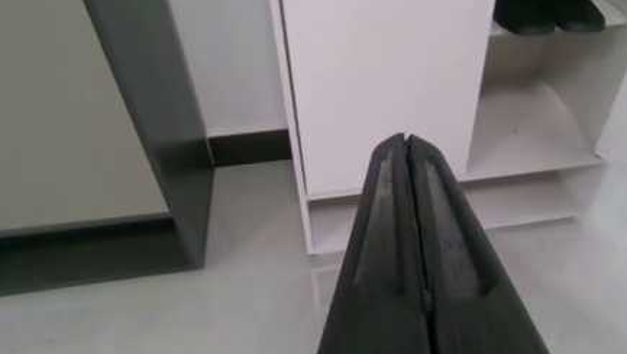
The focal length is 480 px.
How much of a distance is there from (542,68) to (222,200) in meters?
0.60

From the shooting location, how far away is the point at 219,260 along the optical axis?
29.24 inches

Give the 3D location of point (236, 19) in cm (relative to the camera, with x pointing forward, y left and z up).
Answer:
(73.4, 11.4, 23.9)

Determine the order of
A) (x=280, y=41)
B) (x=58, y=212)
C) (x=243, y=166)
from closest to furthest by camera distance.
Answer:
1. (x=280, y=41)
2. (x=58, y=212)
3. (x=243, y=166)

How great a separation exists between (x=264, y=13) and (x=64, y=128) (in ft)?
1.09

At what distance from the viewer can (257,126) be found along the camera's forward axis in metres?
0.86

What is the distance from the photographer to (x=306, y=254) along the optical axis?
2.406 feet

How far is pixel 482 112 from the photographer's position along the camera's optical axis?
745 mm

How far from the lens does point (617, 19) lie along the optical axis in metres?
0.56

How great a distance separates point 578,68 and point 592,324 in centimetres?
37.7

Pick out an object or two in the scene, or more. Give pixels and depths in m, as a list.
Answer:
- pale floor (196, 325): 0.667 m

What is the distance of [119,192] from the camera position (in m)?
0.62

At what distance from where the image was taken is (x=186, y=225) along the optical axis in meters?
0.67

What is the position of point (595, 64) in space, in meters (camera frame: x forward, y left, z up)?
(0.637, -0.408, 0.163)

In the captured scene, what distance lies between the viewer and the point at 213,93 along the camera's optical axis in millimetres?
815

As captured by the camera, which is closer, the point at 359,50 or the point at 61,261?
the point at 359,50

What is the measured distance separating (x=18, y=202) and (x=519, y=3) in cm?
67.2

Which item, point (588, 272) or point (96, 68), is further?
point (588, 272)
